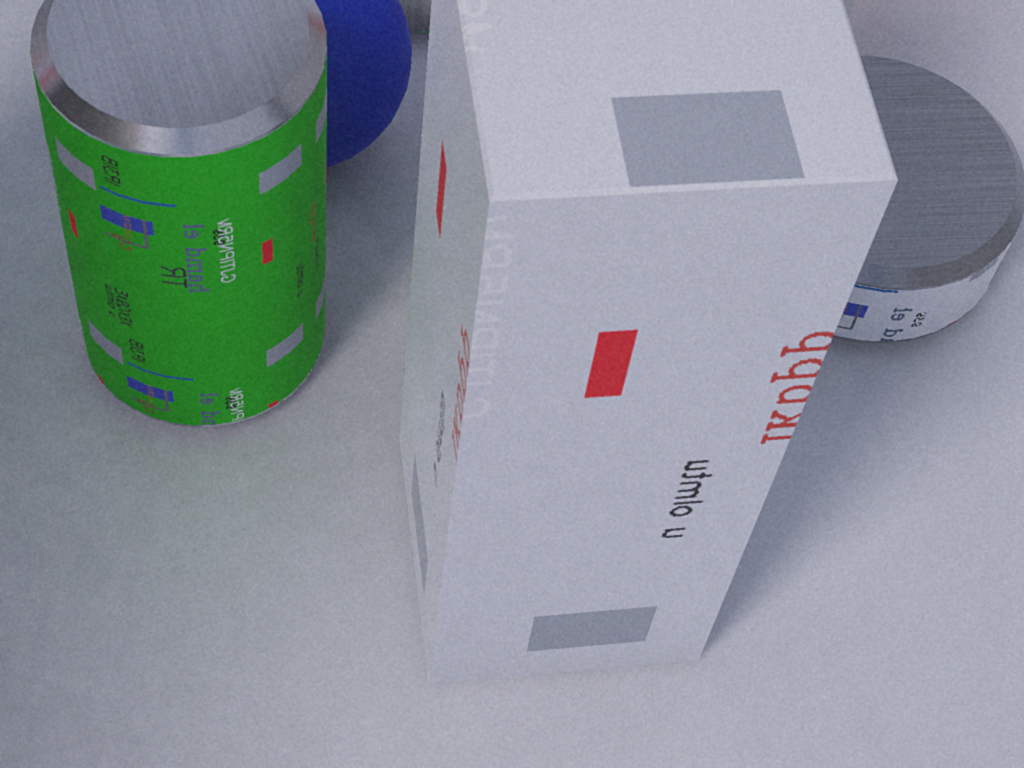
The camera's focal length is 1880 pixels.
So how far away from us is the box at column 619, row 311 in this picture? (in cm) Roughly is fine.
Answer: 34
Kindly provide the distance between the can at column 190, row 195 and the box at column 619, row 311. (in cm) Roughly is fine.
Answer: 12
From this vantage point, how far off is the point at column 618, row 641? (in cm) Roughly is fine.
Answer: 46
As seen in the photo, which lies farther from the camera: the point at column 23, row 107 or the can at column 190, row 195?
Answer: point at column 23, row 107
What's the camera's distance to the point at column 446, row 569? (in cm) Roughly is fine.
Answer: 42
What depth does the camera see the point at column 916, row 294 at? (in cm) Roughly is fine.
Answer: 52
